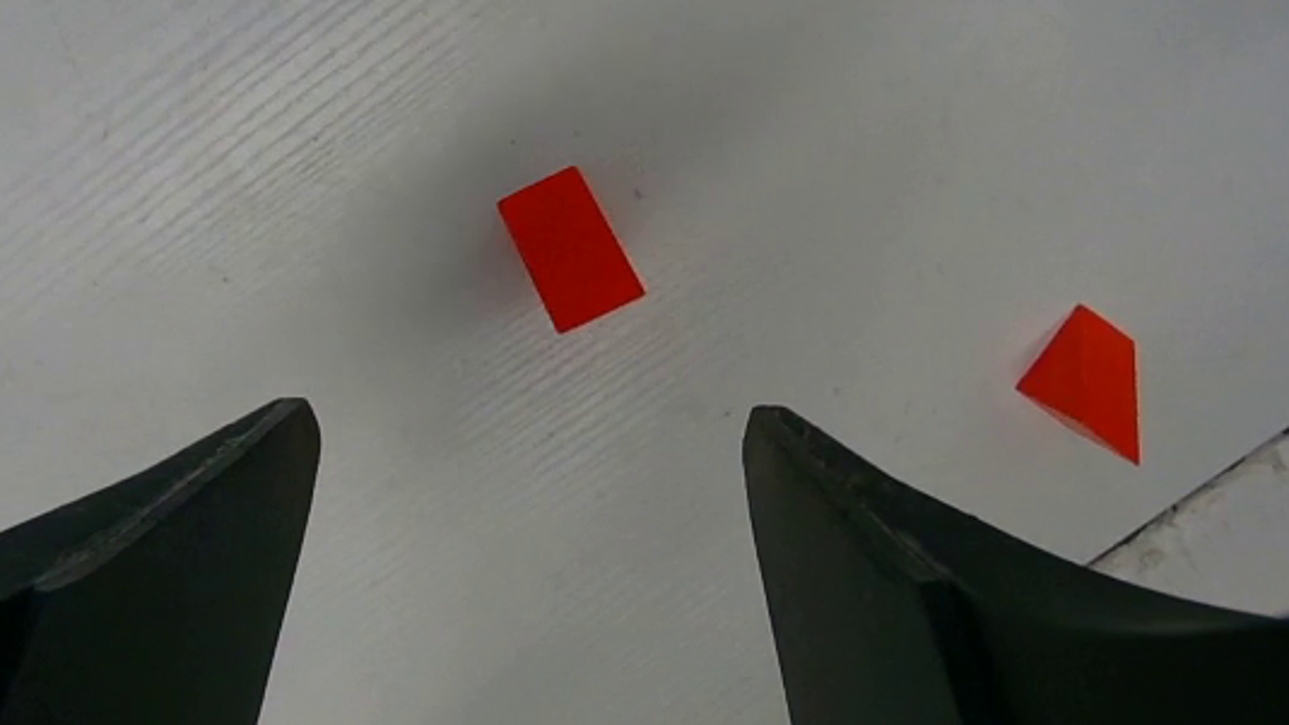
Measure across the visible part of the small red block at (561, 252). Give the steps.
Real size ~ 2.5 cm
Edges: (529, 268), (611, 229)
Size in the image = sqrt((611 - 529)**2 + (268 - 229)**2) = 91 px
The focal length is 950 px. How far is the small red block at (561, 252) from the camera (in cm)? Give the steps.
Depth = focal length * real size / size in the image = 950 * 2.5 / 91 = 26.1 cm
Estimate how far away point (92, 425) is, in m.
0.267
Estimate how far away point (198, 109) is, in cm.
25.1
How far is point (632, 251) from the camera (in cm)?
27.4
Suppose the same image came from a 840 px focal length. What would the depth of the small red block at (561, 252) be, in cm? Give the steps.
Depth = focal length * real size / size in the image = 840 * 2.5 / 91 = 23.1 cm
